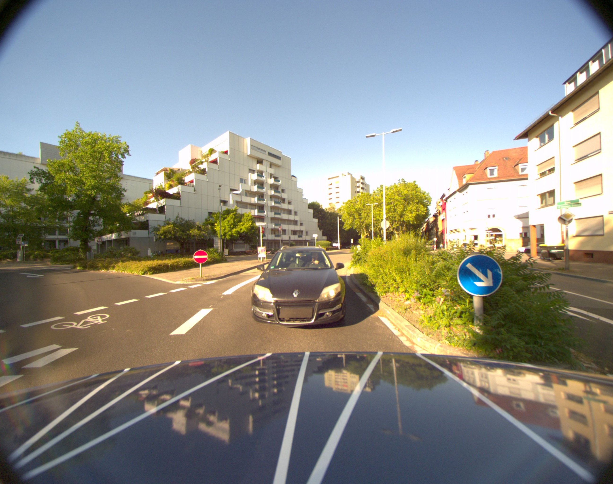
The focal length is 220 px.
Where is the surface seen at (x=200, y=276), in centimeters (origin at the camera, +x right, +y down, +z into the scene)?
(-566, 169, 1136)

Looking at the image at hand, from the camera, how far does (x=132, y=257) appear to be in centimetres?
1791

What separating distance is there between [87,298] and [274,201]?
4739cm

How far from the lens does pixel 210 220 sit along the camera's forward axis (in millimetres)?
39910

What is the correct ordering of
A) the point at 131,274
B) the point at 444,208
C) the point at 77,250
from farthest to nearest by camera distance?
the point at 444,208 → the point at 77,250 → the point at 131,274

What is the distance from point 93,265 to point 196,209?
2629 cm

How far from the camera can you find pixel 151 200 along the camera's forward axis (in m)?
41.5

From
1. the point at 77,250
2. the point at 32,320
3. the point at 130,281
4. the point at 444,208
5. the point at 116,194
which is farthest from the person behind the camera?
the point at 444,208

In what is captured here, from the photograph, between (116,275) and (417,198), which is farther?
(417,198)

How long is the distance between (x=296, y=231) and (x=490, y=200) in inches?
1689

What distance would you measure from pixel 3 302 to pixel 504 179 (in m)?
50.9

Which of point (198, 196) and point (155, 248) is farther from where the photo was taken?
point (198, 196)

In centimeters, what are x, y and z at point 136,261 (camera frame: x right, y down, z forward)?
(-1340, 130, 1684)

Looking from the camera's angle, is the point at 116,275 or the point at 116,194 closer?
the point at 116,275

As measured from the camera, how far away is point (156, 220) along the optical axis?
35037 mm

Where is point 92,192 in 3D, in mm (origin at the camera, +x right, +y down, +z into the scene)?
(-24922, -6014, 24874)

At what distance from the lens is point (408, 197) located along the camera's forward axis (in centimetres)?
4692

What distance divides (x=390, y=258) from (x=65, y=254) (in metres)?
42.2

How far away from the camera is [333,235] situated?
75.6 m

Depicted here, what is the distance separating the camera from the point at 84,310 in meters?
5.85

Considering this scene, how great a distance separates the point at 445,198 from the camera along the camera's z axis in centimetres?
5060

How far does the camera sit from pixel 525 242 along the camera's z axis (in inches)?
1337

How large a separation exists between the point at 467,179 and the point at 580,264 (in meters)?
28.2
